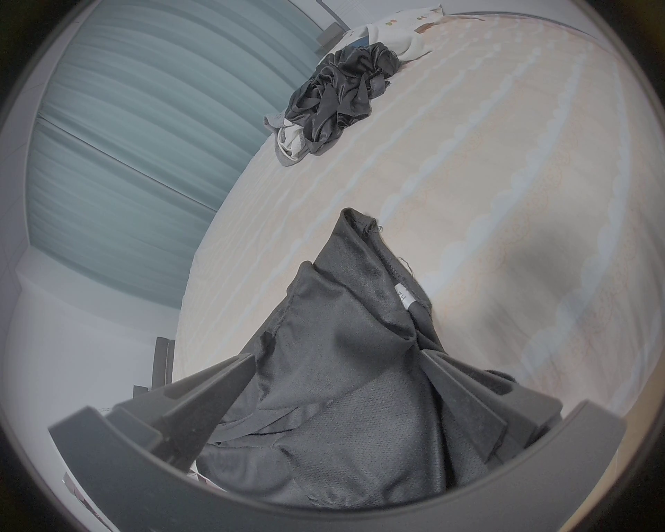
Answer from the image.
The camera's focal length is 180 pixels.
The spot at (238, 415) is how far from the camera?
About 191 mm.

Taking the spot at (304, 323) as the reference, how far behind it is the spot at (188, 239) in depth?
Depth difference is 1308 mm.

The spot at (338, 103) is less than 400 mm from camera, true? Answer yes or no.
yes

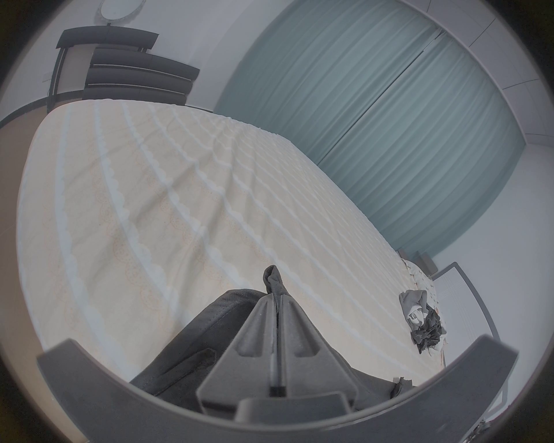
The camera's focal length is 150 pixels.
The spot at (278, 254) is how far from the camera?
About 248 mm.

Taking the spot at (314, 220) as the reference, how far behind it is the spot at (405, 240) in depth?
Depth difference is 903 mm.

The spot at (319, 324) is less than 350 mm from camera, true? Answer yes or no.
yes

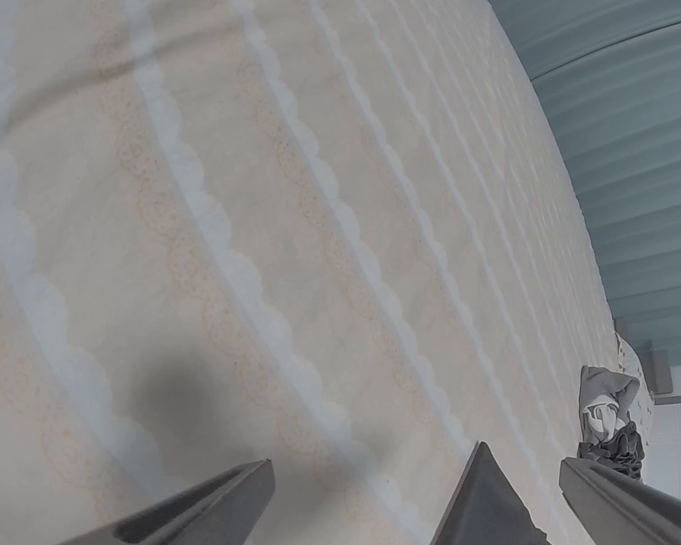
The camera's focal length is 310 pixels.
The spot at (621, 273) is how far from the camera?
About 1153 mm.

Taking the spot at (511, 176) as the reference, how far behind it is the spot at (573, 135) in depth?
Depth difference is 699 mm.

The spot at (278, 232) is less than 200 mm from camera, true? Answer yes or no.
yes

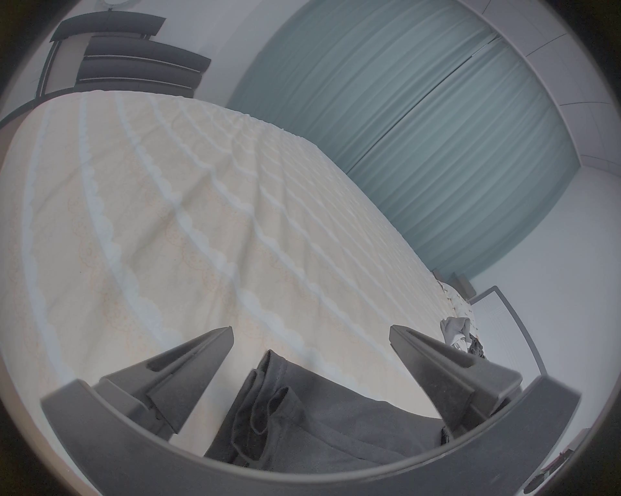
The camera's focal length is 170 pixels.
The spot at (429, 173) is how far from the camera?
About 1173 mm.

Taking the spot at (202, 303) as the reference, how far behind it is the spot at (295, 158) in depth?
Depth difference is 409 mm.

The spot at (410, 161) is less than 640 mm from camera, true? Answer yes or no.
no

